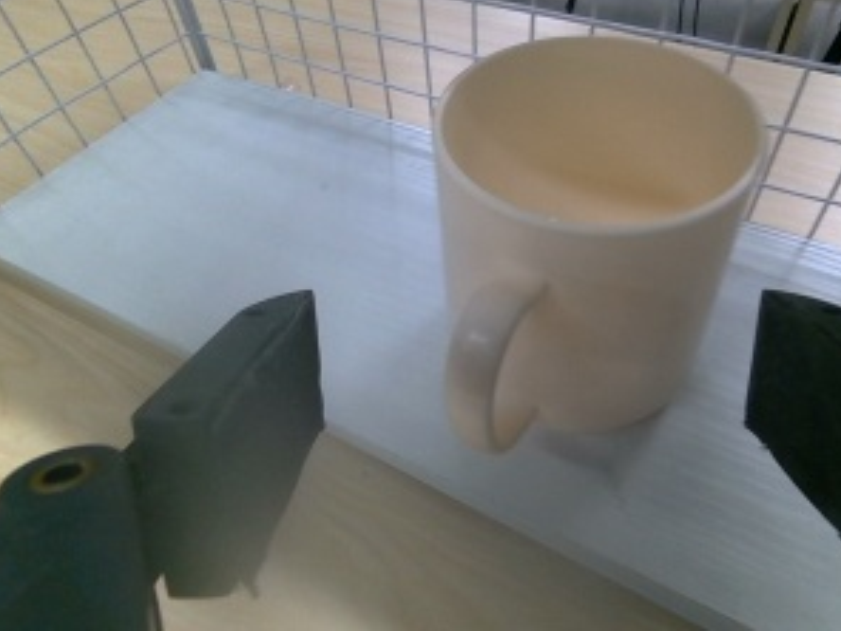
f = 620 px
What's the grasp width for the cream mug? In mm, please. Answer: 70 millimeters
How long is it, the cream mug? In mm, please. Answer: 115 millimeters
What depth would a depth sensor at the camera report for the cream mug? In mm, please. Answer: 126 millimeters
